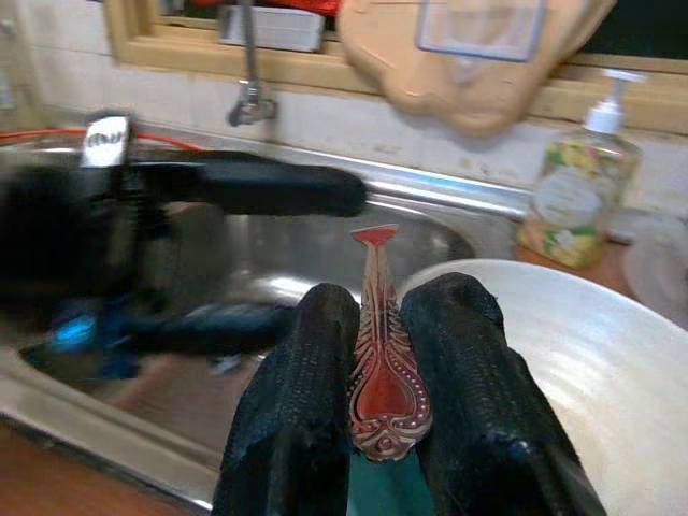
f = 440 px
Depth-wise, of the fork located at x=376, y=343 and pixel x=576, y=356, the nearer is the fork located at x=376, y=343.
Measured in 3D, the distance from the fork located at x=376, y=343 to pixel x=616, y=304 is 21.1 cm.
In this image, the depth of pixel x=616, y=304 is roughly 24.1 cm.
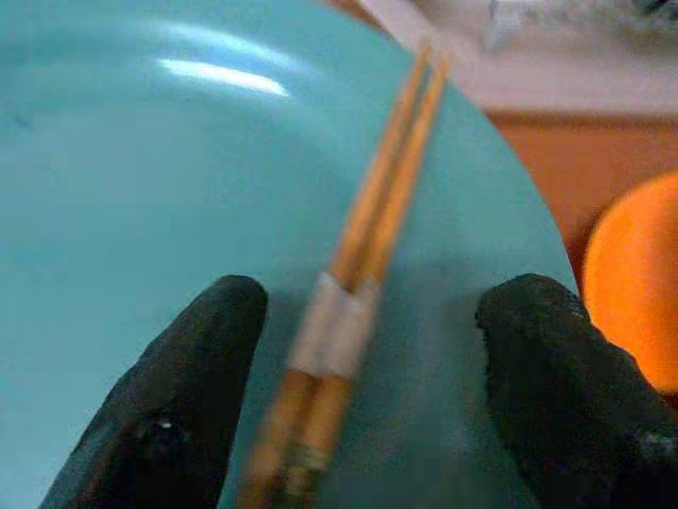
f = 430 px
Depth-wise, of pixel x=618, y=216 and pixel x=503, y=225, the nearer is pixel x=503, y=225.
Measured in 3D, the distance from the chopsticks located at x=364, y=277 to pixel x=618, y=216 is 11.7 cm.
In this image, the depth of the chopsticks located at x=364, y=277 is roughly 10.1 cm.
